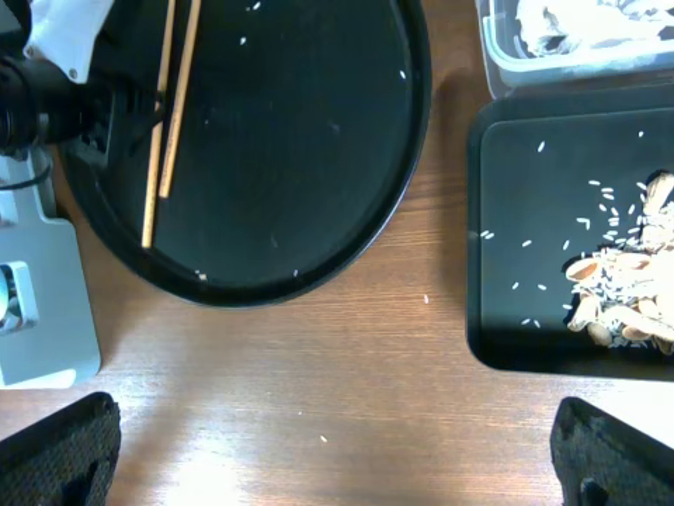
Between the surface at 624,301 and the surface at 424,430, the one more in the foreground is the surface at 624,301.
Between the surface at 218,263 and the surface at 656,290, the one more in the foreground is the surface at 656,290.
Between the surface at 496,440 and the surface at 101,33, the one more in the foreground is the surface at 496,440.
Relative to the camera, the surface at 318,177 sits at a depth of three hundred eighty-seven millimetres.
